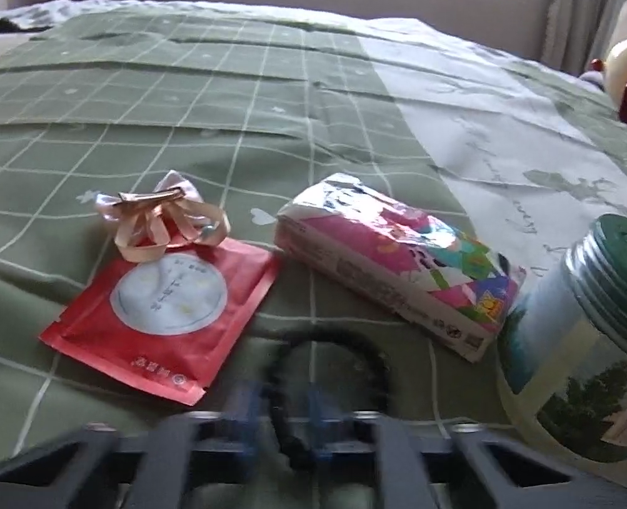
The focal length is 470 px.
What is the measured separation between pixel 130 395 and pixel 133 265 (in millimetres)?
67

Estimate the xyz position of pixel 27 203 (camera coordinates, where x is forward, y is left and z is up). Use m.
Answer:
(0.222, 0.157, 0.030)

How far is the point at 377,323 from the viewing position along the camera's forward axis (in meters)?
0.199

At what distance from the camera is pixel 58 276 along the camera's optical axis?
0.182 m

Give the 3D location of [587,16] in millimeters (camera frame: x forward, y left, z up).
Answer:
(1623, -1234, 1074)

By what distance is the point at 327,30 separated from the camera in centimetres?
81.0

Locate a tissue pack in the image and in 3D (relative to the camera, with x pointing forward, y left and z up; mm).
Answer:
[396, 271], at (195, -35, -7)

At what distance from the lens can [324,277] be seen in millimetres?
218

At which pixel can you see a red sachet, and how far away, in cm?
[159, 308], 18.2 cm

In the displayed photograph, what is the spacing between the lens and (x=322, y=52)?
0.643 meters

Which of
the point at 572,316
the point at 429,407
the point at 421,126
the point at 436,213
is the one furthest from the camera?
the point at 421,126

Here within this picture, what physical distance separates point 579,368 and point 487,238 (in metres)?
0.144

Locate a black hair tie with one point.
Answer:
[329,371]

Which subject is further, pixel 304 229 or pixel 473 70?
pixel 473 70

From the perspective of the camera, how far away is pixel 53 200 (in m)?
0.229

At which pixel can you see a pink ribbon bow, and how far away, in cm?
[162, 215], 21.5 cm

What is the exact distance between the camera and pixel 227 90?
1.407 feet

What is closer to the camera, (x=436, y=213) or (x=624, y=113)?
(x=436, y=213)

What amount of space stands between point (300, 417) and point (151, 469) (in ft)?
0.280

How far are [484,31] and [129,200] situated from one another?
215.0cm

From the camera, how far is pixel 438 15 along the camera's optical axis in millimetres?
1867
